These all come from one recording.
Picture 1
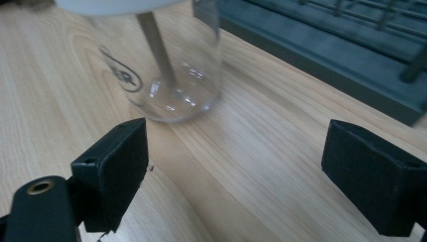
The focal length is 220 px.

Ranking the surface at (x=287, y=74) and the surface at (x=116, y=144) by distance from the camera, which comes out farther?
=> the surface at (x=287, y=74)
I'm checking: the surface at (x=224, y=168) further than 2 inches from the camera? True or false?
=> true
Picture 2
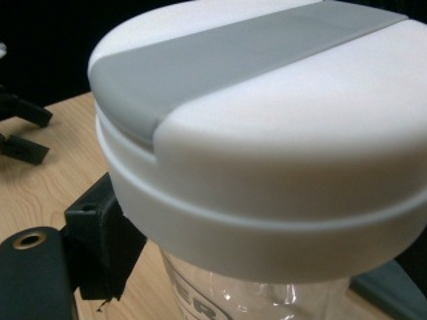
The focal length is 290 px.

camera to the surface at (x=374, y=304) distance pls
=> around 7.1 inches
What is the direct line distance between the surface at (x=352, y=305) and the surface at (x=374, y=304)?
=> around 0.5 inches
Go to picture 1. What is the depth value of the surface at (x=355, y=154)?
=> around 3.0 inches
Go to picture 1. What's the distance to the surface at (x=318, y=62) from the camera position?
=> around 6.6 inches
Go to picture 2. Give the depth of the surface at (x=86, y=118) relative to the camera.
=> around 17.1 inches
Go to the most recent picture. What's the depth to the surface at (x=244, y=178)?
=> around 1.6 inches
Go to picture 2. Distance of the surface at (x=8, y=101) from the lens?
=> around 14.8 inches
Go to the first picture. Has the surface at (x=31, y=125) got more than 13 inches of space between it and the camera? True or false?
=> false
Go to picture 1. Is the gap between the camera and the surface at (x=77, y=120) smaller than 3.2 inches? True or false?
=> false
